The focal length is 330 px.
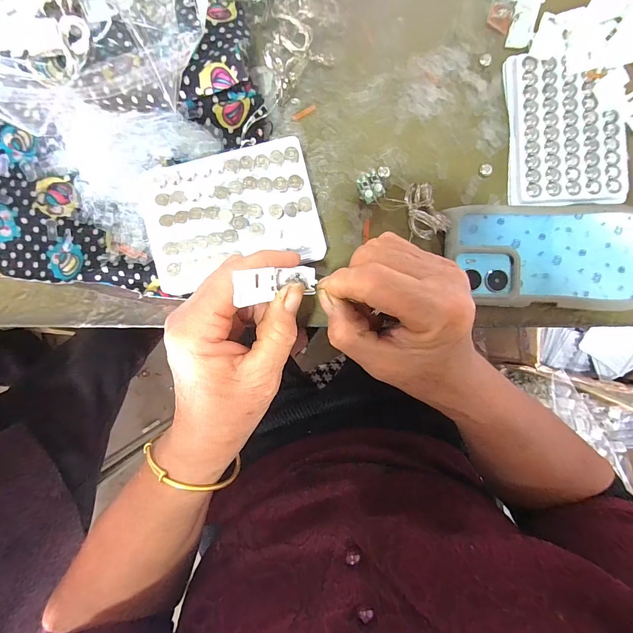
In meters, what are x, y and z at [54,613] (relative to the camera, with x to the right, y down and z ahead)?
(-0.183, 0.207, 0.232)

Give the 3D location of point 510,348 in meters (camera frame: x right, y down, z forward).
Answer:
(0.435, 0.071, 0.748)

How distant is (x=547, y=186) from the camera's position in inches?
10.91

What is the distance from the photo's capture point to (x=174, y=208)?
25.6 cm

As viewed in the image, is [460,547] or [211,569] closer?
[460,547]

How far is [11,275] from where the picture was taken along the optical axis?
0.285 metres

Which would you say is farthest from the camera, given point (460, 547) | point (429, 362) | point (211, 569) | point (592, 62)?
point (592, 62)

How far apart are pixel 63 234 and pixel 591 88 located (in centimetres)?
46.2

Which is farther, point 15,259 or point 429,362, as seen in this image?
point 15,259

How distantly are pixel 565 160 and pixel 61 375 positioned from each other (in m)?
0.665

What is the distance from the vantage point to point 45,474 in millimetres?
455

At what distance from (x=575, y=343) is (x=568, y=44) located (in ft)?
2.065

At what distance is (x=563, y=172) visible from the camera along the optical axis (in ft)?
0.907

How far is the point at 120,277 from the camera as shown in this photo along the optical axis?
280 millimetres

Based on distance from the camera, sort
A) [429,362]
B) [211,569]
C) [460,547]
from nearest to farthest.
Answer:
[429,362] → [460,547] → [211,569]

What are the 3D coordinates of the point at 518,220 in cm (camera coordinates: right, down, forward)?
(16.7, -7.9, 27.5)

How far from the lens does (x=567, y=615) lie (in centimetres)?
18.0

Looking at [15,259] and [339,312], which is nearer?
[339,312]

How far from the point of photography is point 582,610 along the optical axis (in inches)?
7.08

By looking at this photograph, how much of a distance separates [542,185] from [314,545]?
0.331 meters

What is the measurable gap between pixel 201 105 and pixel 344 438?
36.2 cm

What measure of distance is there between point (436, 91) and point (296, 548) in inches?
15.03

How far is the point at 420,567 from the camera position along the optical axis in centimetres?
20.7
